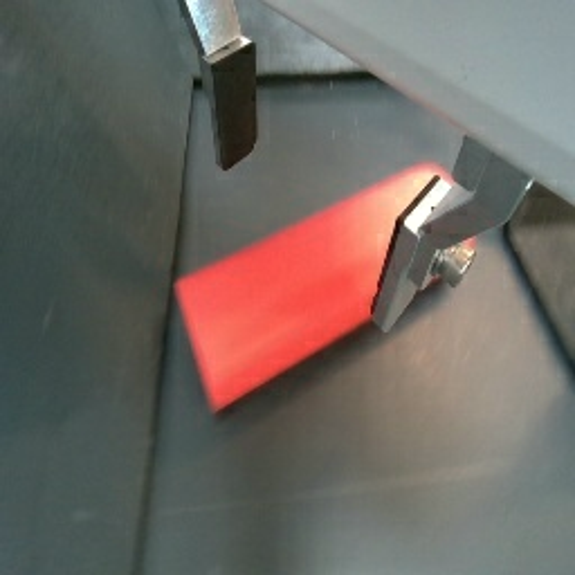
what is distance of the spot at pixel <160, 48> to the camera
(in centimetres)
Close to 26.8 cm.
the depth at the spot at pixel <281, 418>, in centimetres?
I'd say 16.5 cm.
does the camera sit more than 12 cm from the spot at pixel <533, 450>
yes
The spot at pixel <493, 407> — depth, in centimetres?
I'd estimate 16.9 cm.
